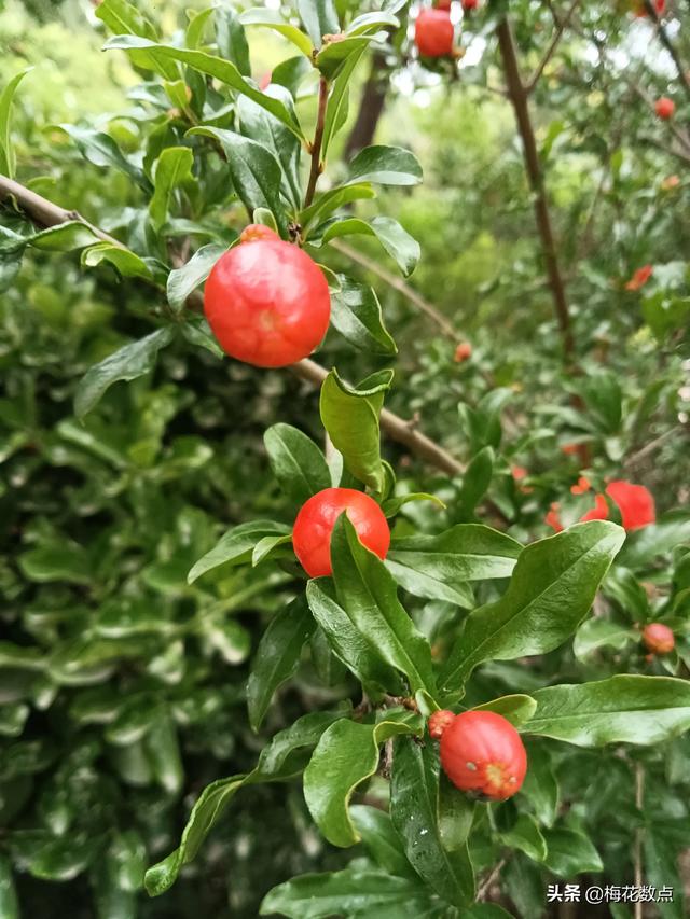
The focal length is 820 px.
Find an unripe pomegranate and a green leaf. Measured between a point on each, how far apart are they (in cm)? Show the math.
Unripe pomegranate: pixel (266, 301), depth ~ 17.4 cm
Green leaf: pixel (229, 788), depth ~ 18.9 cm
Offset across the image ~ 11.0 cm
Depth offset = 18.9 - 17.4 = 1.5 cm
Total distance = sqrt(offset across the image**2 + depth offset**2) = sqrt(11.0**2 + 1.5**2) = 11.1 cm
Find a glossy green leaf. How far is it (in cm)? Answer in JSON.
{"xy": [211, 70], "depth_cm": 20.4}
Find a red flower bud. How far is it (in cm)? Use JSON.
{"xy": [483, 755], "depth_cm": 16.4}
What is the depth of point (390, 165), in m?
0.22
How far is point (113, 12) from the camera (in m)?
0.23
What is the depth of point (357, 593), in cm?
18.5
